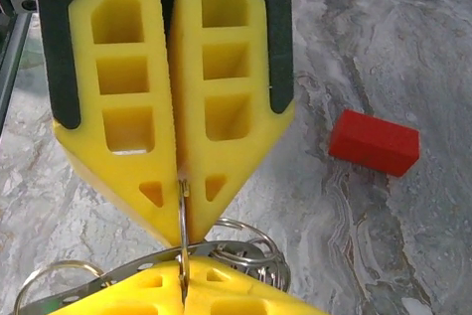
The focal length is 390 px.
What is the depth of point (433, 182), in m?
0.313
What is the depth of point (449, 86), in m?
0.384
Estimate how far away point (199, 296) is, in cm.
7.2
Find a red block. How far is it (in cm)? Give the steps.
Pixel: (371, 142)
Endpoints: (368, 167), (383, 120)
Size in the image = √((383 − 368)² + (167 − 120)²) = 49 px
Actual size ≈ 4.0 cm
Depth = focal length × actual size / size in the image = 390 × 4.0 / 49 = 31.8 cm
